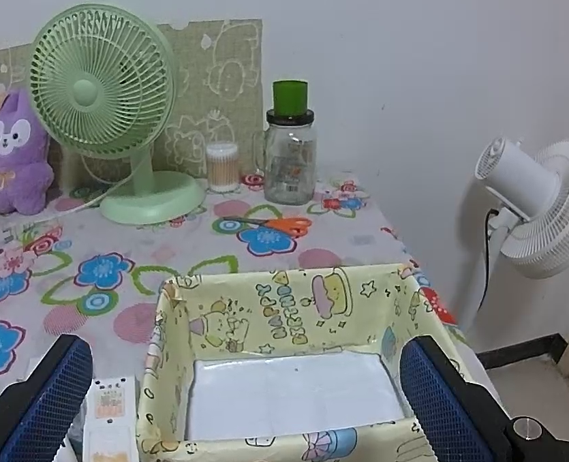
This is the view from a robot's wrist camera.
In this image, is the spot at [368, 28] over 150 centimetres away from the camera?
no
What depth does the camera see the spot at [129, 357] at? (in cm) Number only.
36.7
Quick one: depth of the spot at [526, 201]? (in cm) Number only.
68.8
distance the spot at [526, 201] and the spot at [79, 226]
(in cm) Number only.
77.3
